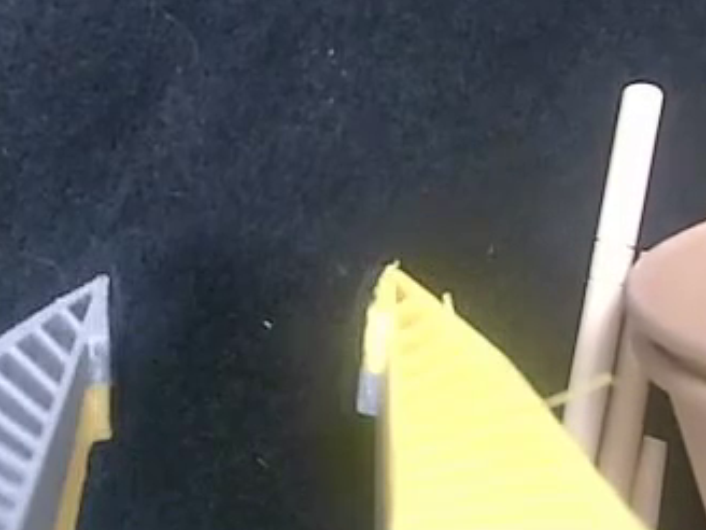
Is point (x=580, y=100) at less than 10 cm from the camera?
no

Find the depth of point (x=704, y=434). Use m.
0.125 m

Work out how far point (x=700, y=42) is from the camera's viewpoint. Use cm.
16.3 cm

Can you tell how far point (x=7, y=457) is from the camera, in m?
0.100 m

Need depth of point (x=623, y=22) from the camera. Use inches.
6.3 in

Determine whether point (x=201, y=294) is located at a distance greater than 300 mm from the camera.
no

